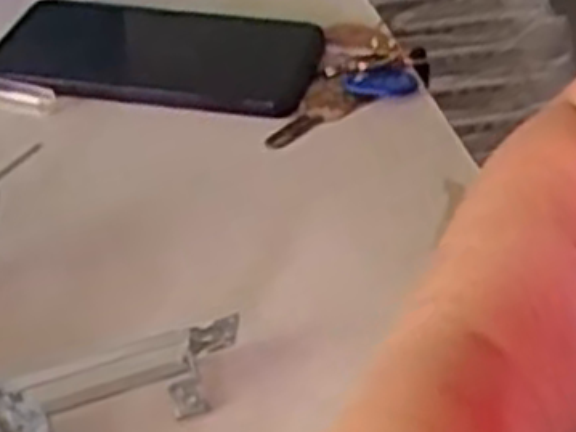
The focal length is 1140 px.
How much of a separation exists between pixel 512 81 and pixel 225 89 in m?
0.47

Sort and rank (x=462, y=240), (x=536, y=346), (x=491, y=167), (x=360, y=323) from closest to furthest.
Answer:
1. (x=536, y=346)
2. (x=462, y=240)
3. (x=491, y=167)
4. (x=360, y=323)

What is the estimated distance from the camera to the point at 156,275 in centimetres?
48.9

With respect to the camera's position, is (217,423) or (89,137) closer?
(217,423)

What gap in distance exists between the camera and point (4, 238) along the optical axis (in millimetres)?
513

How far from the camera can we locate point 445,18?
1.07 meters

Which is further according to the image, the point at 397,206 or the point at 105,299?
the point at 397,206

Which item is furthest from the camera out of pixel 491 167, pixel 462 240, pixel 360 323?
pixel 360 323

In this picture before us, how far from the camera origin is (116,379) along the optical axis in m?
0.44

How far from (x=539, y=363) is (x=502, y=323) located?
17 mm

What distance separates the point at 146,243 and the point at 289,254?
2.53 inches

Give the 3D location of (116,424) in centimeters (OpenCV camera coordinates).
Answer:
(-6.2, 7.5, 42.5)

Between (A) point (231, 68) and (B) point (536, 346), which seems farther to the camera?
(A) point (231, 68)

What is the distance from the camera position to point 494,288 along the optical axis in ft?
1.12

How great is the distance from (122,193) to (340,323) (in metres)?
0.14

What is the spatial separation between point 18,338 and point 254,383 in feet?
0.31

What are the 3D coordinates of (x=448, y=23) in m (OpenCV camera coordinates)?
(0.152, -0.182, 1.068)

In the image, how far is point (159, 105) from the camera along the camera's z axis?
0.59 metres

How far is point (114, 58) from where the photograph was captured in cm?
60.4

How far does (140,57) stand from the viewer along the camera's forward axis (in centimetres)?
60.4

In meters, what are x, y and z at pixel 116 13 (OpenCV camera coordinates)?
(-0.095, -0.112, 0.639)

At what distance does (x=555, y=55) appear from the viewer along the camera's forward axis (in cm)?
98.5

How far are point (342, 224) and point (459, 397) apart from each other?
229mm
